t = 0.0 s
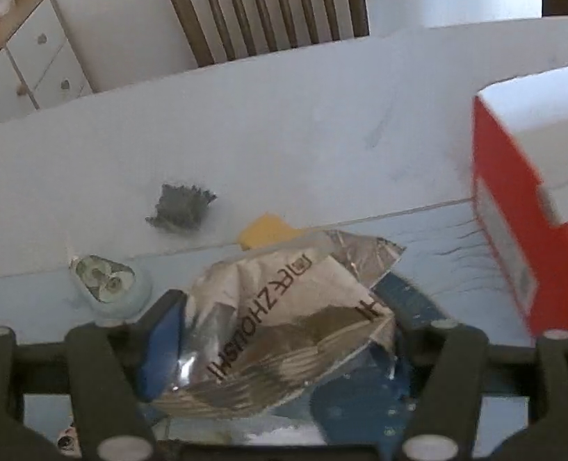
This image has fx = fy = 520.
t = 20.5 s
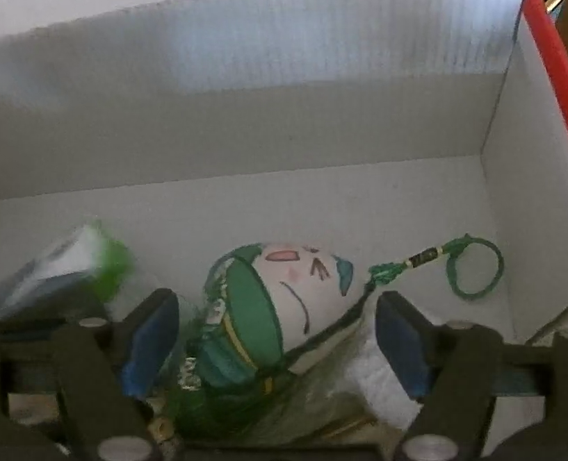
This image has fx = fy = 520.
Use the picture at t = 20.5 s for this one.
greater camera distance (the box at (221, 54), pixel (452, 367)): the box at (221, 54)
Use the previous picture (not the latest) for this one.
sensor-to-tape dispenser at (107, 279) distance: 16 inches
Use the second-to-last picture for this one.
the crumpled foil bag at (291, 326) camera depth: 5 inches
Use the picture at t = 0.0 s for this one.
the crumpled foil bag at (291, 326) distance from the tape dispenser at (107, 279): 12 inches
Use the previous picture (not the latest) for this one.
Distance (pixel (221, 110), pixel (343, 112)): 5 inches
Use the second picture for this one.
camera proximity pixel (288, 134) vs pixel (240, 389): pixel (240, 389)
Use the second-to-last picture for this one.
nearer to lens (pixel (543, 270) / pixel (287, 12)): pixel (543, 270)
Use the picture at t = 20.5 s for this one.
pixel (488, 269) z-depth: 9 inches
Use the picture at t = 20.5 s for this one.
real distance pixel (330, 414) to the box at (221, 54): 6 inches
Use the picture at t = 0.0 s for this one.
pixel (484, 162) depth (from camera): 13 inches
